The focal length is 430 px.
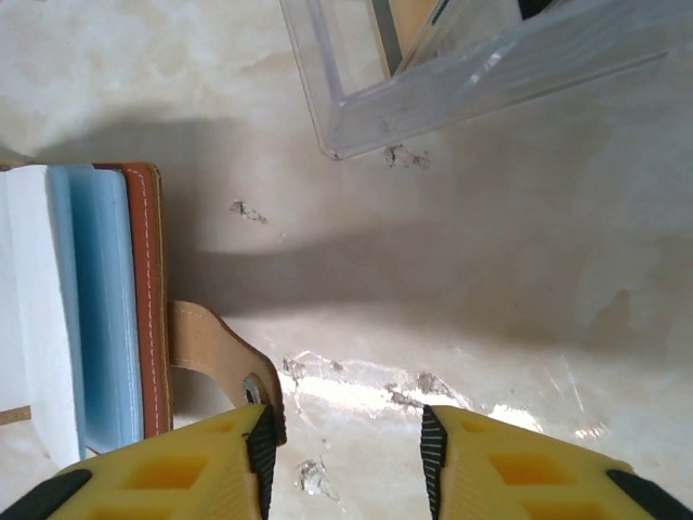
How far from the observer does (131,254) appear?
0.388 ft

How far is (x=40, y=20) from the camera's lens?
0.492 feet

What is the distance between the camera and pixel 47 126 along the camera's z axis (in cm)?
15.6

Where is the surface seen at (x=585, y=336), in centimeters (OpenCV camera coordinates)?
(6.8, 2.0, 12.0)

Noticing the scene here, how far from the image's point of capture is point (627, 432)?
12.2 centimetres

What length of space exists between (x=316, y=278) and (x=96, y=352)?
0.226ft

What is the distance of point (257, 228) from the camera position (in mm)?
141

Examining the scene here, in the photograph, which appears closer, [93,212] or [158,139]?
[93,212]

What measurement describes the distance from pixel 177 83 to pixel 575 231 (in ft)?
0.433

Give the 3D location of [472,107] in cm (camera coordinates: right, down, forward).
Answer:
(3.5, -4.4, 11.9)

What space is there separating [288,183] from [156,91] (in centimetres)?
5.7

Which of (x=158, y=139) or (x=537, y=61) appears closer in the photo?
(x=537, y=61)

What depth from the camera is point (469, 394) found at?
0.132 meters

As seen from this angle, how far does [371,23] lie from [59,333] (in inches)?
4.98

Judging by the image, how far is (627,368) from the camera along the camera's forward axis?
11.9cm

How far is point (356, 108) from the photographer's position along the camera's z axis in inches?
4.99

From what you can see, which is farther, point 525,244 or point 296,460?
point 296,460

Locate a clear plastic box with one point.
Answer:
(455, 87)
